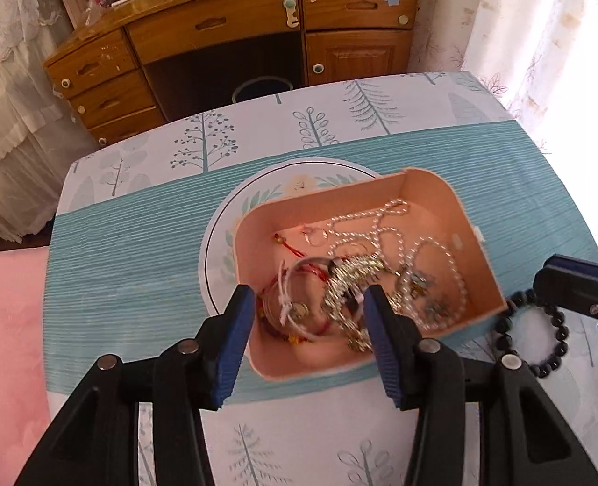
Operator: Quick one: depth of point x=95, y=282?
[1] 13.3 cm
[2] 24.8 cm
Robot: 2
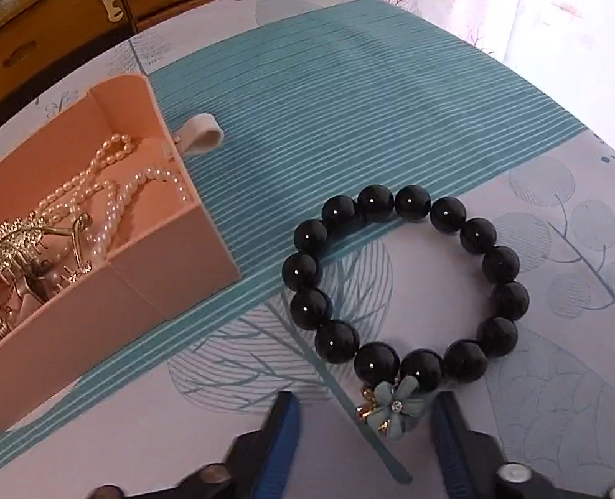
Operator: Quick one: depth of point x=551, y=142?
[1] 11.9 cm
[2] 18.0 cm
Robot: 2
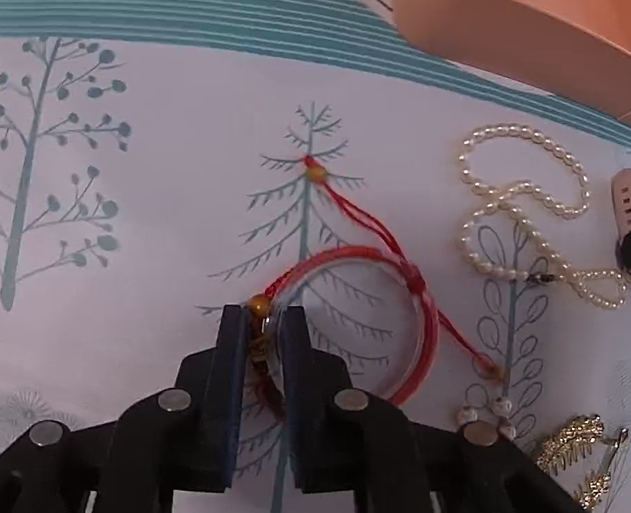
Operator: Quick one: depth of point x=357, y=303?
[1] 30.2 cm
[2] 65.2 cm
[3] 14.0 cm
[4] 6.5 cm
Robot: 3
